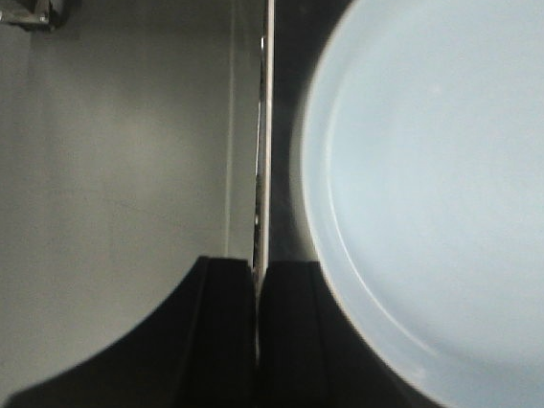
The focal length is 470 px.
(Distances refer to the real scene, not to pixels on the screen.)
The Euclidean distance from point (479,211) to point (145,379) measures 16 centimetres.
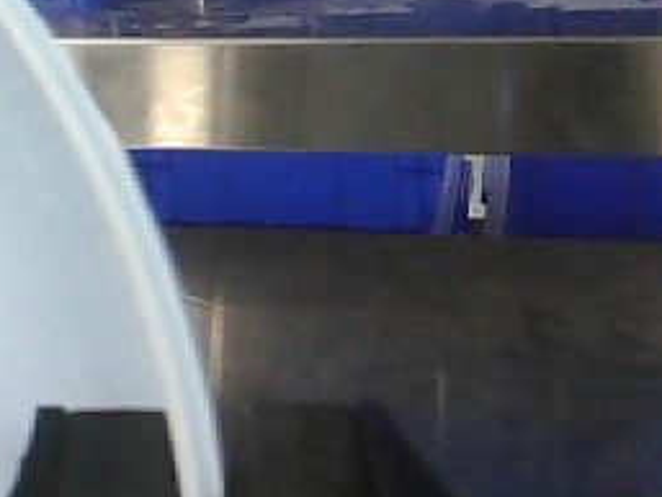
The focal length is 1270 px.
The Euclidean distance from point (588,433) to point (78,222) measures 39 centimetres.
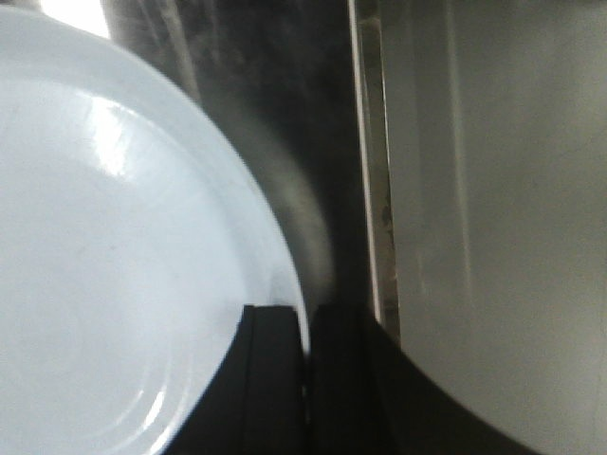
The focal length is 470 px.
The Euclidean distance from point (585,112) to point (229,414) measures 93 centimetres.
